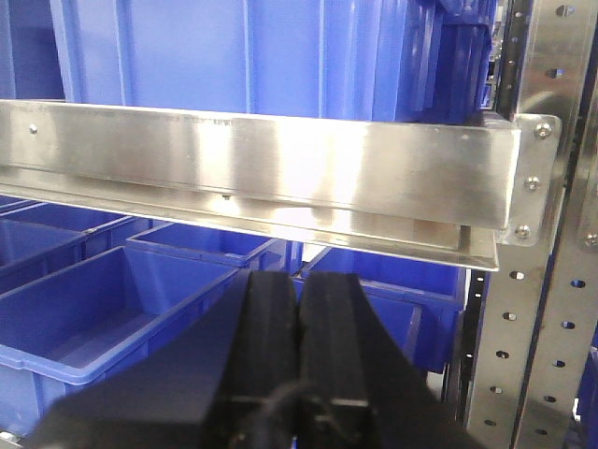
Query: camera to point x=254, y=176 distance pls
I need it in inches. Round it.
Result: Close to 15in.
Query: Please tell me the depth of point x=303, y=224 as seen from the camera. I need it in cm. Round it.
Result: Depth: 40cm.
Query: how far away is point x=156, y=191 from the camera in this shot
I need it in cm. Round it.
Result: It's about 46cm away.
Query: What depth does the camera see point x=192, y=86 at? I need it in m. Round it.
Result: Roughly 0.41m from the viewpoint.
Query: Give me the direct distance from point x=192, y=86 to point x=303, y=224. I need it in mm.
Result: Looks like 158mm.
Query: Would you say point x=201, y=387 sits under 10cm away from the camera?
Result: Yes
